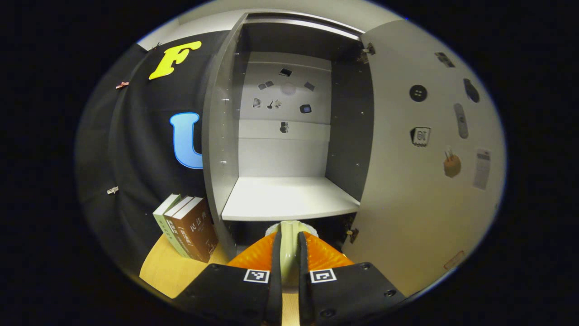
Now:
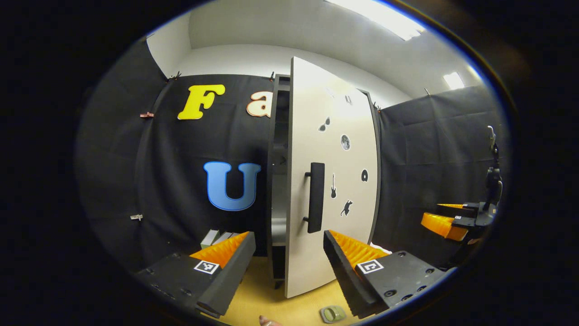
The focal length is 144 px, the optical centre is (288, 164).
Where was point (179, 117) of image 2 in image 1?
[150, 77]
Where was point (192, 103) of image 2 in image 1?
[165, 62]
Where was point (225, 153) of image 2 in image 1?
[193, 102]
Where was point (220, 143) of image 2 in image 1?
[189, 93]
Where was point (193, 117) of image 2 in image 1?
[164, 74]
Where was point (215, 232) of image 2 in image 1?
[175, 197]
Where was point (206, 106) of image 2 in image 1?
[178, 61]
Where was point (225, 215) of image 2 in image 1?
[195, 176]
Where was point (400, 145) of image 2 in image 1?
hidden
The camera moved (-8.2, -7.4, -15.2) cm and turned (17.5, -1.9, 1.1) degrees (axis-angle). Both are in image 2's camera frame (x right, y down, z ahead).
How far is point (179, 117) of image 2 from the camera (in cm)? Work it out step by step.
Match in image 1: (150, 77)
Lens distortion: too large to triangulate
Estimated depth ≈ 69.1 cm
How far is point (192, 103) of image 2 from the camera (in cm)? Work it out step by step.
Match in image 1: (165, 62)
Lens distortion: too large to triangulate
Estimated depth ≈ 72.6 cm
